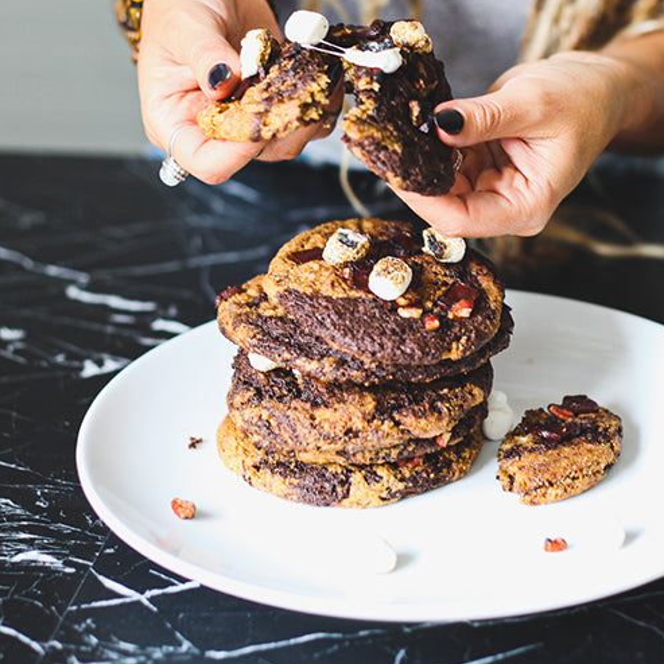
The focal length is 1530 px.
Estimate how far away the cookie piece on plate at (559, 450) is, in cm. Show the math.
Opposite edges: (497, 451), (620, 451)
True span ~ 4.8 cm
Apparent span = 620 - 497 = 123 px
Distance = focal length * true span / apparent span = 1530 * 4.8 / 123 = 59.7 cm
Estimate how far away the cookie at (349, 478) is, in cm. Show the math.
Opposite edges: (216, 445), (476, 458)
True span ~ 10.1 cm
Apparent span = sqrt((476 - 216)**2 + (458 - 445)**2) = 260 px
Distance = focal length * true span / apparent span = 1530 * 10.1 / 260 = 59.4 cm
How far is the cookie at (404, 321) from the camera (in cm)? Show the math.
Opposite edges: (280, 248), (495, 337)
True span ~ 9.0 cm
Apparent span = sqrt((495 - 280)**2 + (337 - 248)**2) = 233 px
Distance = focal length * true span / apparent span = 1530 * 9.0 / 233 = 59.1 cm
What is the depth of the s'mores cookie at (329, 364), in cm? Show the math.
Opposite edges: (216, 310), (508, 345)
True span ~ 11.3 cm
Apparent span = sqrt((508 - 216)**2 + (345 - 310)**2) = 294 px
Distance = focal length * true span / apparent span = 1530 * 11.3 / 294 = 58.8 cm
